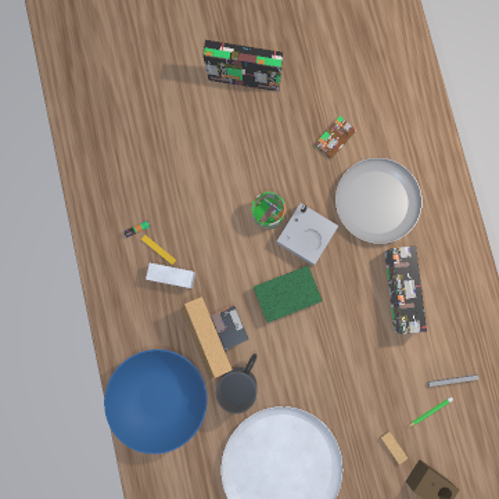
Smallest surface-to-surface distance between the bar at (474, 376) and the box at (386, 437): 11.4 centimeters
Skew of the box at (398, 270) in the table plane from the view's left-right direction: 85 deg
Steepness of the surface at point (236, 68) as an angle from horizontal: 90 deg
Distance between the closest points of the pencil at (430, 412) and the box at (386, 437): 3.4 centimeters
